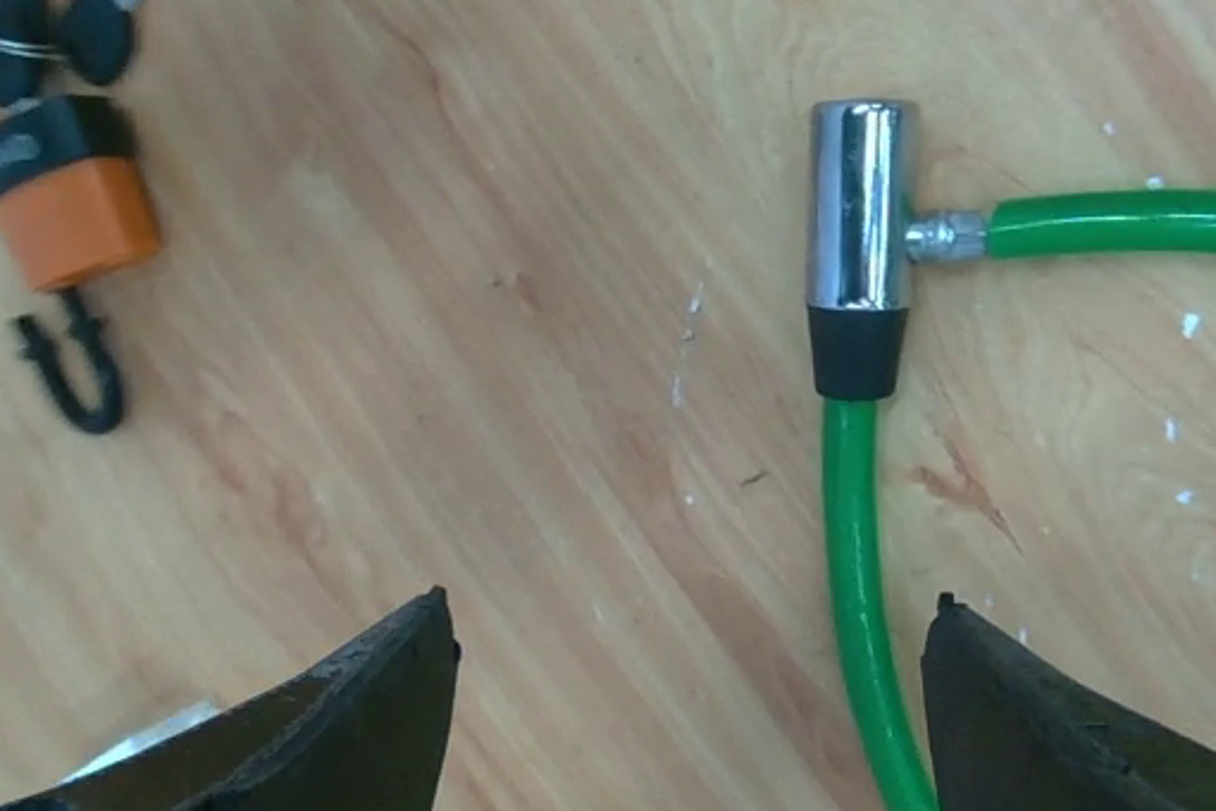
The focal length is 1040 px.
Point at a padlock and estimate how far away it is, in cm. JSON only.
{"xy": [53, 168], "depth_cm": 26.8}
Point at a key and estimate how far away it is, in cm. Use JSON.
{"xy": [96, 29], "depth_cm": 27.2}
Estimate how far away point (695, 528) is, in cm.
25.0
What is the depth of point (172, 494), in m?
0.31
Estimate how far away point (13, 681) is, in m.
0.35
